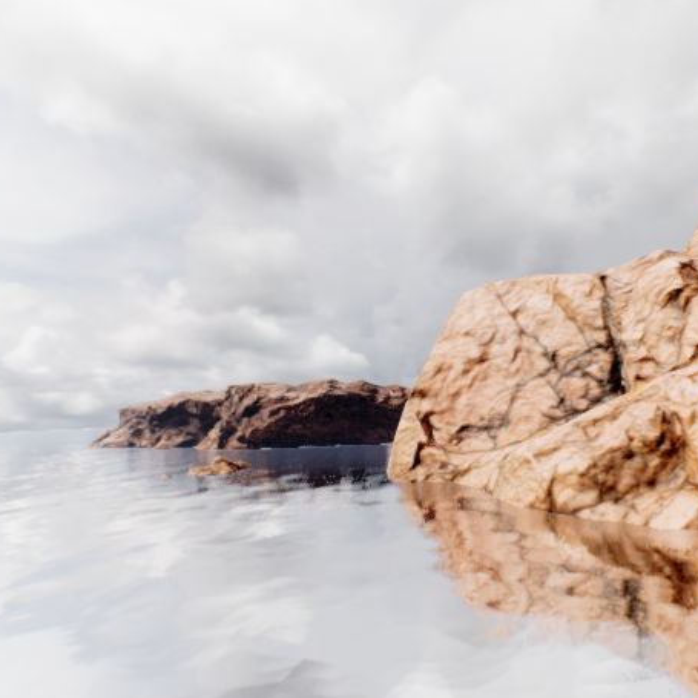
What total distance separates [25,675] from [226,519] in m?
23.5

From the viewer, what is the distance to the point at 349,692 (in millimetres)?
14935

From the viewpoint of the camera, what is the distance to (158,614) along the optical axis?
2227 centimetres

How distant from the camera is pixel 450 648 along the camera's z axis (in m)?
17.1

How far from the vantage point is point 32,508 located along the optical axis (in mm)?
50892

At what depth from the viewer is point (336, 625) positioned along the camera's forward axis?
19.7 metres

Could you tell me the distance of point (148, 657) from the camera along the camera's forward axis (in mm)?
18342

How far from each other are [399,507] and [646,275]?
36875mm

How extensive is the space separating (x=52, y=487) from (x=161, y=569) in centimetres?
4618

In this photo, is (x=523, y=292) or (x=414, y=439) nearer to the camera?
(x=414, y=439)

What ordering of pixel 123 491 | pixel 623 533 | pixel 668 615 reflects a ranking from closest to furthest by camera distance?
pixel 668 615
pixel 623 533
pixel 123 491

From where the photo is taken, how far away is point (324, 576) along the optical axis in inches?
1012

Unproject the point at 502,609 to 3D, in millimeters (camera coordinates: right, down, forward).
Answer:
(6492, 10958, 19895)

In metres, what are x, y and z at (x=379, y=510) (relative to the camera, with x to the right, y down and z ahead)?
(2.79, 13.68, 41.25)

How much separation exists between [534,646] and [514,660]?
129 centimetres

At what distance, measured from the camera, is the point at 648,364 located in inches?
1786

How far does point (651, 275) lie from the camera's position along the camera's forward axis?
50178mm

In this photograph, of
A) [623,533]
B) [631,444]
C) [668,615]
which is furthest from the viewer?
[631,444]

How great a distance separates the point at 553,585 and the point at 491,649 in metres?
7.22

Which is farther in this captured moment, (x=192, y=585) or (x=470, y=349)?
(x=470, y=349)

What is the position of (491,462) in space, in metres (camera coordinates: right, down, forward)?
(15.63, 12.39, 51.64)

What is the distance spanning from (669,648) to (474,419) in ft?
160

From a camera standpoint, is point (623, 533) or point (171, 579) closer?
point (171, 579)
